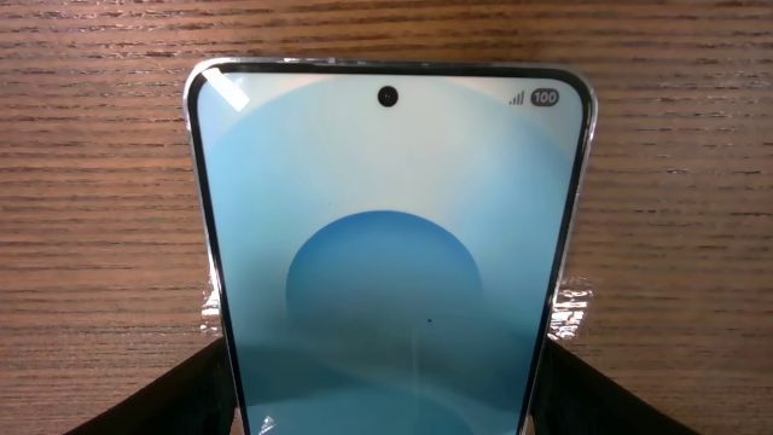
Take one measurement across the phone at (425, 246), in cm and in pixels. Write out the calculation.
True span ≈ 6.9 cm
Opposite edges: (209, 246), (564, 246)
Apparent span = 564 − 209 = 355 px
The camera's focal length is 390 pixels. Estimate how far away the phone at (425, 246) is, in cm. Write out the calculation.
Distance from the camera = focal length × true span / apparent span = 390 × 6.9 / 355 = 7.6 cm
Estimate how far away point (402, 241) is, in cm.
7.5
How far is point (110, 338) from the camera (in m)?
0.096
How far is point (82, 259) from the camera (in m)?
0.088
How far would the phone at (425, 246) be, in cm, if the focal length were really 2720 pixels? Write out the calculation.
Distance from the camera = focal length × true span / apparent span = 2720 × 6.9 / 355 = 52.9 cm
